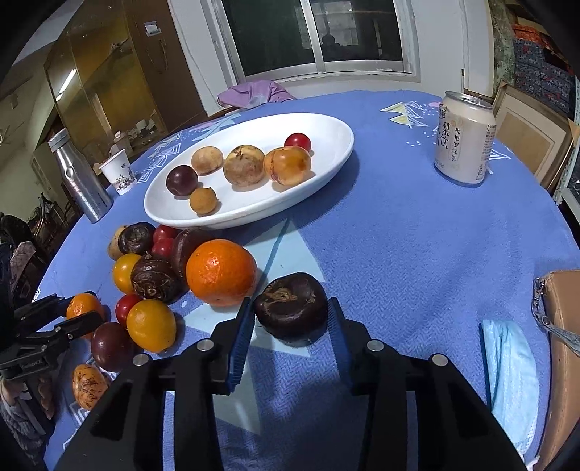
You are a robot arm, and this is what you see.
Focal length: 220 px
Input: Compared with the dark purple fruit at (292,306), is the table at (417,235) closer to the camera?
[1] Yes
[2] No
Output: [2] No
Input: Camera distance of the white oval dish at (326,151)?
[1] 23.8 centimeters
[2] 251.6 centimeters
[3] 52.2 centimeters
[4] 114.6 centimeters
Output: [1] 23.8 centimeters
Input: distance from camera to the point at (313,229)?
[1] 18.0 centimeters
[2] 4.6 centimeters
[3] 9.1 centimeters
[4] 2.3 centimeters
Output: [1] 18.0 centimeters
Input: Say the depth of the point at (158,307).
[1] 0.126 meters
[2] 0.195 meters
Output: [1] 0.126 meters
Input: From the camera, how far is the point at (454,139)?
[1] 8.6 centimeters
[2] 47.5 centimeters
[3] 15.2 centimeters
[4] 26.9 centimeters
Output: [3] 15.2 centimeters
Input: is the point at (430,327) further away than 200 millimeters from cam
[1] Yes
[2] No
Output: [2] No
